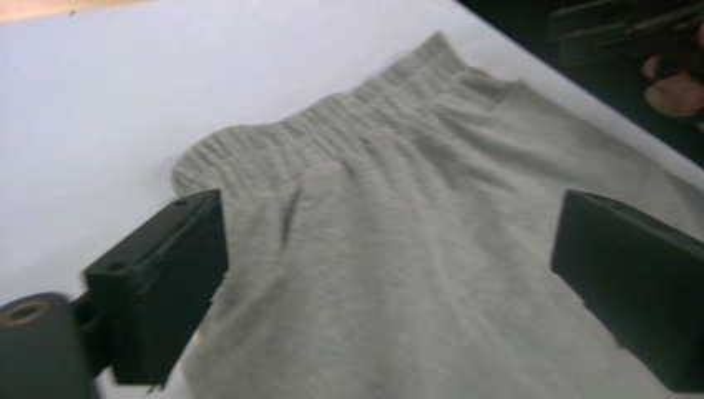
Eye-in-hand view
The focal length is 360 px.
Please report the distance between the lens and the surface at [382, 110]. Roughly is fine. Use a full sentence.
As far as I can tell, the surface at [382, 110] is 30 centimeters from the camera.
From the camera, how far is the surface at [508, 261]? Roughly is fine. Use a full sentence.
As far as I can tell, the surface at [508, 261] is 24 centimeters from the camera.
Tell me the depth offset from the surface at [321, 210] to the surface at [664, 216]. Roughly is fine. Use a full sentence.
Measured from the camera, the surface at [664, 216] sits behind the surface at [321, 210] by 10 centimeters.
